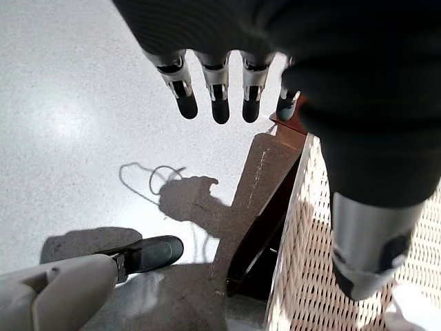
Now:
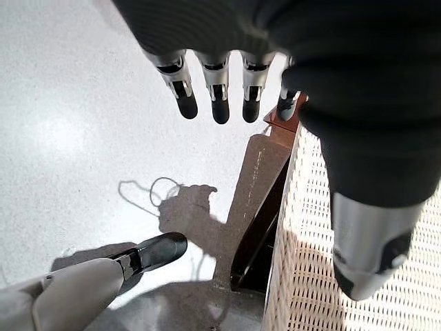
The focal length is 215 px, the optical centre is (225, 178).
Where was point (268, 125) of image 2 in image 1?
[274, 124]
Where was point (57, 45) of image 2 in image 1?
[57, 30]
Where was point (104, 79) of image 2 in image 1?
[104, 68]
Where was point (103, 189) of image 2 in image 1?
[98, 184]
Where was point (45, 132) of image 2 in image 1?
[41, 121]
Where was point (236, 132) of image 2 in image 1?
[239, 130]
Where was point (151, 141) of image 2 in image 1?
[151, 135]
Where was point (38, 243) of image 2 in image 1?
[28, 236]
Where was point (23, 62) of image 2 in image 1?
[20, 46]
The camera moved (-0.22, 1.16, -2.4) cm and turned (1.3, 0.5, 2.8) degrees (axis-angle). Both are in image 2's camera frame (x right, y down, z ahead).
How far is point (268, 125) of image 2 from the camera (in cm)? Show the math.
In image 1: (274, 124)
Lens distortion: small
Corrected for the turn = (274, 124) rotated by (-1.3, -0.5, -2.8) degrees = (269, 127)
Disparity in y = 127 - 125 = 2 px, too small to triangulate
Estimated depth ≈ 67.6 cm
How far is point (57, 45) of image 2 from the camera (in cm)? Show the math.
In image 1: (57, 30)
Lens distortion: small
Corrected for the turn = (57, 30) rotated by (-1.3, -0.5, -2.8) degrees = (50, 44)
Disparity in x = 50 - 57 = -7 px, too small to triangulate
Estimated depth ≈ 56.2 cm
